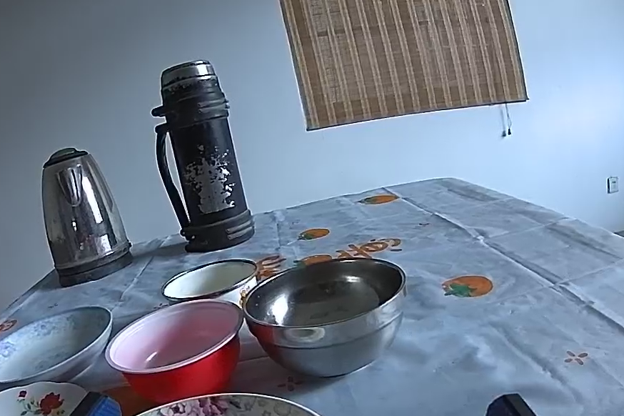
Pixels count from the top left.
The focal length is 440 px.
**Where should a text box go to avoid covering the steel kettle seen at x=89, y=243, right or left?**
right

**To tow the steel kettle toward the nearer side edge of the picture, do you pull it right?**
no

